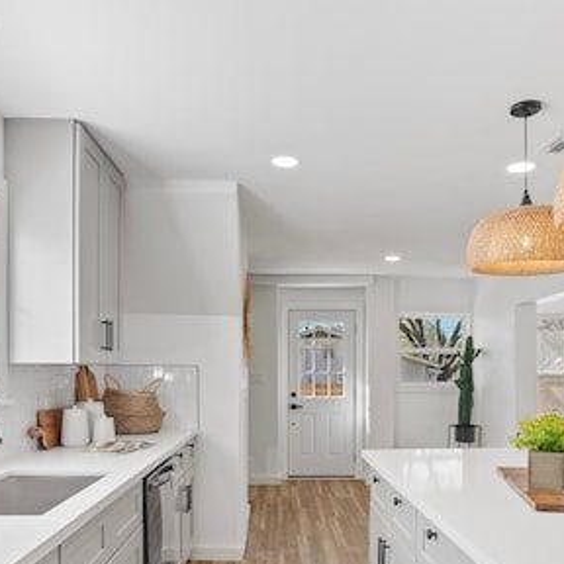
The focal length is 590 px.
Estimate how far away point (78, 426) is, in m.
3.14
